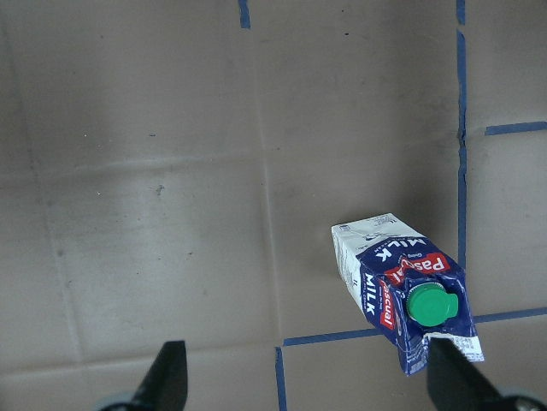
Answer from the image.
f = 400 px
For alignment with the milk carton seen at (377, 265), the direction of travel is right.
Along where the gripper points, the separation between its tips and the milk carton seen at (377, 265) is 17.7 cm.
